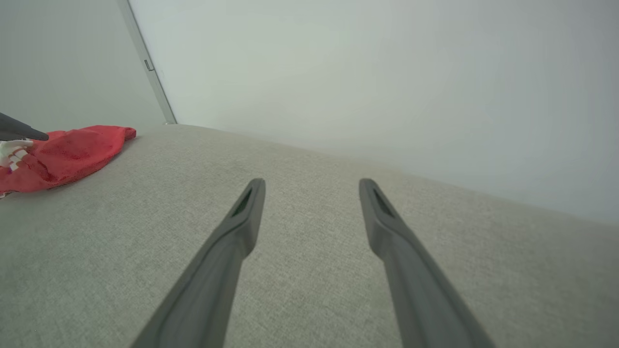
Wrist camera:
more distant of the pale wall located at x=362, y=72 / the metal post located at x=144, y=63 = The metal post.
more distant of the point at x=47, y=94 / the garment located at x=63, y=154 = The point at x=47, y=94.
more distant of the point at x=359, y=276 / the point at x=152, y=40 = The point at x=152, y=40.
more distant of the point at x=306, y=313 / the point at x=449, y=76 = The point at x=449, y=76.
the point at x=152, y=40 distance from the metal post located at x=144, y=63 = 8.5 cm.
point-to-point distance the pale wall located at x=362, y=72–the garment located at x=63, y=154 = 51.1 cm.
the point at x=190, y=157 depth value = 38.1 cm.
